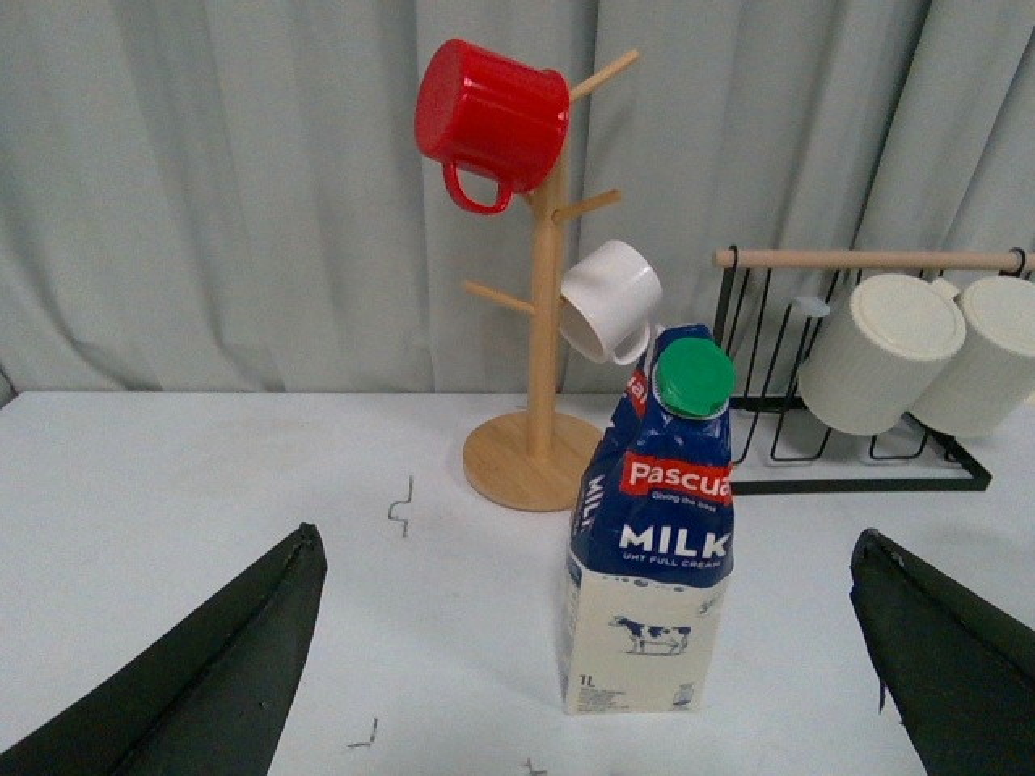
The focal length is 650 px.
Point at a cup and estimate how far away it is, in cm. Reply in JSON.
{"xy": [490, 120], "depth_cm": 35.1}
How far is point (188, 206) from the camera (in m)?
0.504
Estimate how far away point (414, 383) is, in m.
0.620
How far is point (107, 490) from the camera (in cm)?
50.3
